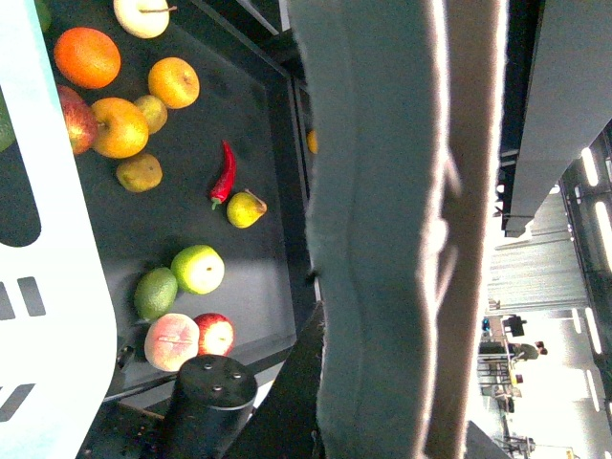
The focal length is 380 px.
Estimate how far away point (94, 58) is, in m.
0.48
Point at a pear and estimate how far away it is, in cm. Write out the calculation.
Position in the image: (245, 207)
Edge pixels: (231, 222), (256, 197)
Apparent size = √((256 − 231)² + (222 − 197)²) = 35 px
Physical size ≈ 7.0 cm
Distance from the camera = focal length × physical size / apparent size = 380 × 7.0 / 35 = 76.0 cm
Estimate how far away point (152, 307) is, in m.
0.53
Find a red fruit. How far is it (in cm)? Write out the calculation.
Position in the image: (81, 124)
Edge pixels: (73, 90), (87, 149)
Apparent size = √((87 − 73)² + (149 − 90)²) = 61 px
Physical size ≈ 7.0 cm
Distance from the camera = focal length × physical size / apparent size = 380 × 7.0 / 61 = 43.6 cm
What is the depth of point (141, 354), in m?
0.54
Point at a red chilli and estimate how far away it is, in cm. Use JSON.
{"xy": [222, 190], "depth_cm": 72.2}
